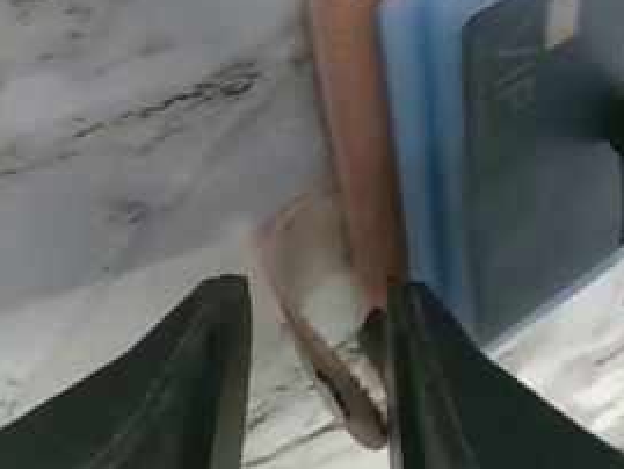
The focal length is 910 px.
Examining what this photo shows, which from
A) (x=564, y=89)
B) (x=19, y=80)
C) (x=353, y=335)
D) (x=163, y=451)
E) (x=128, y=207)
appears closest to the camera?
(x=163, y=451)

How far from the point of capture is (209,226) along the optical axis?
0.540 ft

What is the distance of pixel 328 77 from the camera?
15.6 centimetres

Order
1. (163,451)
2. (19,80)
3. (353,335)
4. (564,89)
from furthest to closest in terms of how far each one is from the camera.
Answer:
(353,335)
(564,89)
(19,80)
(163,451)

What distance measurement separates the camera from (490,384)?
9.8 centimetres

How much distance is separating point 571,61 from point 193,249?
0.082 m

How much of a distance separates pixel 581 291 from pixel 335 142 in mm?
104

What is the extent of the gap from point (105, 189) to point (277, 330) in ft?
0.177

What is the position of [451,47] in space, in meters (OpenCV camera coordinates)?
(0.025, -0.033, 0.158)

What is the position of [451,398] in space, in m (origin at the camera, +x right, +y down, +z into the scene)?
(0.014, 0.017, 0.094)

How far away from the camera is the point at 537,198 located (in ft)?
0.628

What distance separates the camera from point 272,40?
0.490 feet

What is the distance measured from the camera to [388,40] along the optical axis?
15.3cm

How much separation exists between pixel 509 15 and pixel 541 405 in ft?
0.295

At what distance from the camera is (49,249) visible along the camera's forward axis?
0.151 metres

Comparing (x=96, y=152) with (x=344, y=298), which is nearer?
(x=96, y=152)

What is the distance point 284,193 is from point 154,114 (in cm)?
3.2

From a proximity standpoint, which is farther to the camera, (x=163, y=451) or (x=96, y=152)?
(x=96, y=152)

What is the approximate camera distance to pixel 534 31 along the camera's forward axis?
0.547 feet

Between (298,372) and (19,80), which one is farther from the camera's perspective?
(298,372)

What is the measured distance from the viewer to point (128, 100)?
0.143 metres

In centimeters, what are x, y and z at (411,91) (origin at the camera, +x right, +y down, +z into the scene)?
(1.8, -2.6, 16.1)

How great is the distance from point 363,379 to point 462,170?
59 millimetres
